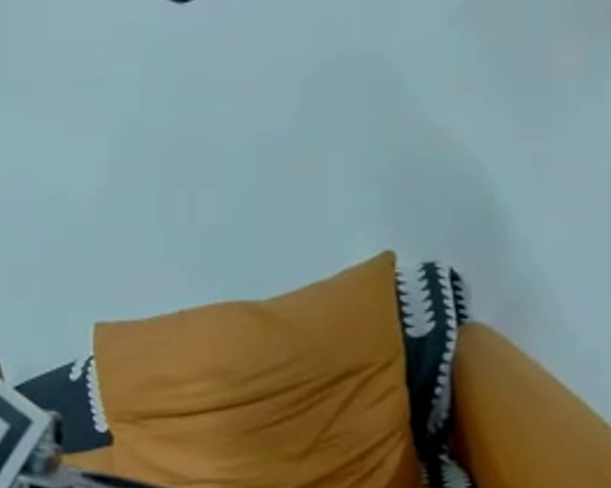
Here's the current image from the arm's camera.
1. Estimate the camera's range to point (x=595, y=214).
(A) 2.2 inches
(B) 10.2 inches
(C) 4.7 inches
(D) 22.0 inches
(D)
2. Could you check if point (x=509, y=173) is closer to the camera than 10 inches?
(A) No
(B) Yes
(A)
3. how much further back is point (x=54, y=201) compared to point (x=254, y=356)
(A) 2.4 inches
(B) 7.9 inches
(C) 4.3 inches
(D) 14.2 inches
(D)
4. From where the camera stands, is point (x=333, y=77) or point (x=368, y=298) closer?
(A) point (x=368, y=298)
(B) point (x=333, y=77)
(A)
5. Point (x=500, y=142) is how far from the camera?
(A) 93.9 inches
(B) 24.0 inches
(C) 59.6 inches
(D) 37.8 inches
(B)
